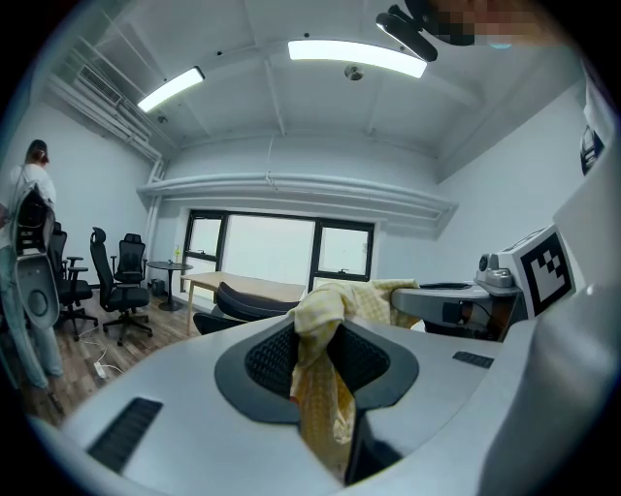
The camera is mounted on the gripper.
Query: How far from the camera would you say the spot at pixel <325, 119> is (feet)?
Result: The depth is 6.9 feet.
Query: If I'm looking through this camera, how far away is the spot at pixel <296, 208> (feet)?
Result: About 7.5 feet from the camera.
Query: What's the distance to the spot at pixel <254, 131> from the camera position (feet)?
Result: Depth: 7.6 feet.
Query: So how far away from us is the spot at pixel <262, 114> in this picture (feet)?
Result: About 6.6 feet from the camera.
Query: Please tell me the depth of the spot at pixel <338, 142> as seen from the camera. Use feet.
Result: Roughly 7.3 feet from the viewpoint.
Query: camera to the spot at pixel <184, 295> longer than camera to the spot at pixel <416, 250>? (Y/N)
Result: Y
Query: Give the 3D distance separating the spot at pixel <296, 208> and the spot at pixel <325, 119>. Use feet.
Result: I'd say 5.6 feet.
